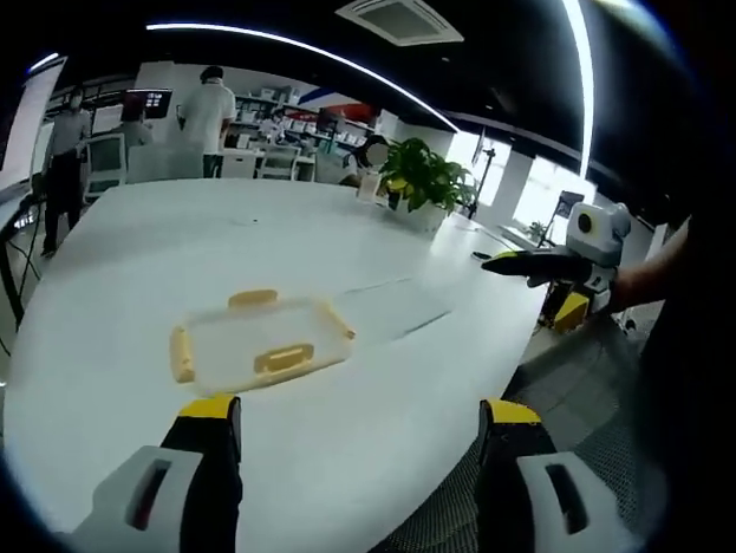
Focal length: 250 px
**Find the distance between the spot at (277, 391) and the camera.**
201 mm

**Depth-wise, how much farther is the spot at (430, 346) than the spot at (308, 440)?**
160 mm

**Estimate the camera's range to the spot at (473, 183).**
818 mm

